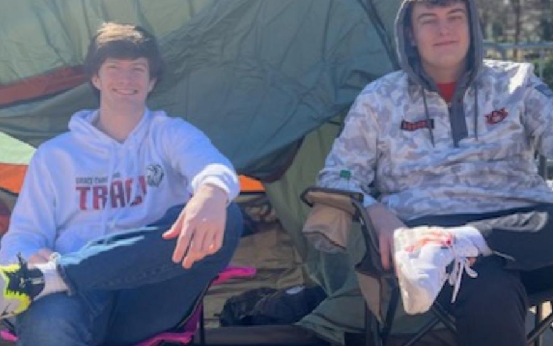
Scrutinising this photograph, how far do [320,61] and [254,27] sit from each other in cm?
30

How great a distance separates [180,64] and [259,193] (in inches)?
43.2

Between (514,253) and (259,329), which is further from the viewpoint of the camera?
(259,329)

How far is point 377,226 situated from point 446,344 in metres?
0.92

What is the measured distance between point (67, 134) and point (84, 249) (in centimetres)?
57

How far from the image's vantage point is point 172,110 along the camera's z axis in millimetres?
3111

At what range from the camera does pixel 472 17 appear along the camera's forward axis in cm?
251

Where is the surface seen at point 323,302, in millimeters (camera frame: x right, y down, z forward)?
(175, 485, 2923)

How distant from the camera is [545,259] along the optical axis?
1.98 metres

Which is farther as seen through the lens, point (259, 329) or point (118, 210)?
point (259, 329)

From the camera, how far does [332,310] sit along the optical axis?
2.85m

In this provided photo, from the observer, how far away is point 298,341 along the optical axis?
2.89m

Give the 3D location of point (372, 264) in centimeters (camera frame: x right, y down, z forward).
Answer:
(27, 26, 218)

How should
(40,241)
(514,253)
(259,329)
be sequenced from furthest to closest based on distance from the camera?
(259,329), (40,241), (514,253)

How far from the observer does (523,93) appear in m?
2.50

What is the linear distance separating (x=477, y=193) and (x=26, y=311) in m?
1.36

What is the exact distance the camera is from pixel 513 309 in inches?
75.8

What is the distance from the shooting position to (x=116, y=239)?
6.93 ft

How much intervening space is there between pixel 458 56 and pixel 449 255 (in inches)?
32.0

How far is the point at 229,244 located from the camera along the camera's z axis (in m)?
2.20

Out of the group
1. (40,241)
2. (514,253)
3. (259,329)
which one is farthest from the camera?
(259,329)

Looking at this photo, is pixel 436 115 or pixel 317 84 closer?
pixel 436 115

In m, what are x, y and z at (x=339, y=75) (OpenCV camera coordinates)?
(0.25, -0.38, 3.06)
